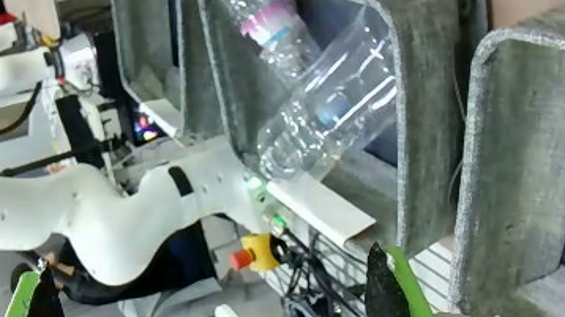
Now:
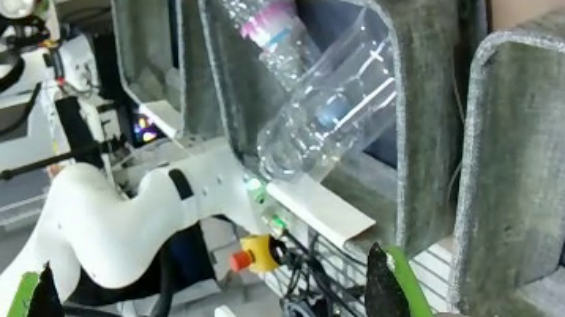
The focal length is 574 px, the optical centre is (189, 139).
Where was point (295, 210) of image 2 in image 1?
[296, 209]
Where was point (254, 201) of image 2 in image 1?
[255, 199]
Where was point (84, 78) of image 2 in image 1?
[84, 76]
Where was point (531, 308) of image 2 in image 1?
[532, 307]
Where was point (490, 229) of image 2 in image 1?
[490, 228]
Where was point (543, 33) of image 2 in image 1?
[544, 31]
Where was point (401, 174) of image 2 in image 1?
[402, 172]
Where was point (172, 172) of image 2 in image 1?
[172, 170]
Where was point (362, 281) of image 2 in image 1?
[362, 280]
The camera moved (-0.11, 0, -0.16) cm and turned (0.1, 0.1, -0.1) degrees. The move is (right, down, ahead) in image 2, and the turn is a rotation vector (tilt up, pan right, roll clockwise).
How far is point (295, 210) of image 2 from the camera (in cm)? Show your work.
In image 1: (296, 209)
Lens distortion: small
Without the rotation = (296, 209) rotated by (-0.1, -0.1, 0.1) degrees = (295, 210)
Shift in x = 295 - 295 = 0 px, too small to triangulate
Estimated depth ≈ 54.6 cm
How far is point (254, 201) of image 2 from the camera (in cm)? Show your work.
In image 1: (255, 199)
Lens distortion: small
Without the rotation = (255, 199) rotated by (-0.1, -0.1, 0.1) degrees = (254, 200)
Shift in y = 200 - 201 = -1 px, too small to triangulate
Estimated depth ≈ 98.7 cm
